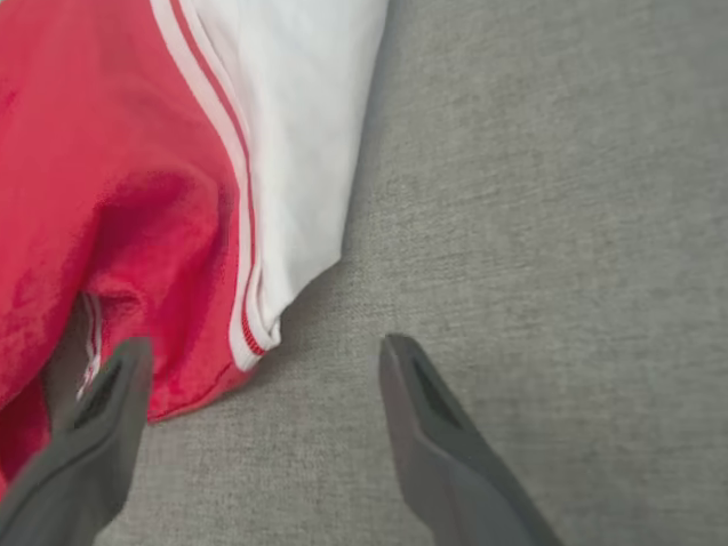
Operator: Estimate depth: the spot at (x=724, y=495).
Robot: The spot at (x=724, y=495) sits about 9.8 cm away.
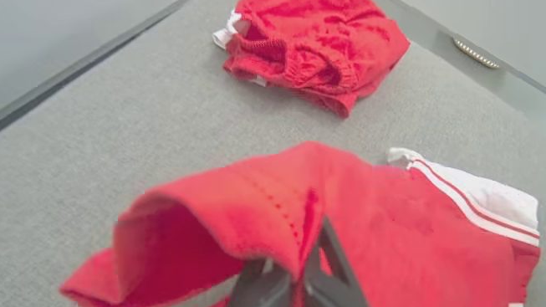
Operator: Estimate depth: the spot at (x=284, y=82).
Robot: The spot at (x=284, y=82) sits about 36.6 cm away.
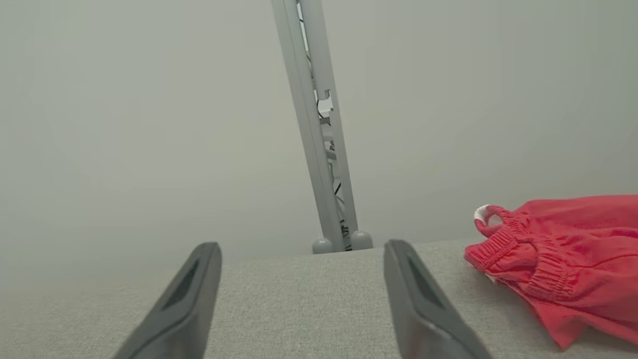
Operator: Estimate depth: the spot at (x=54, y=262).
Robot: The spot at (x=54, y=262) sits about 83.2 cm away.
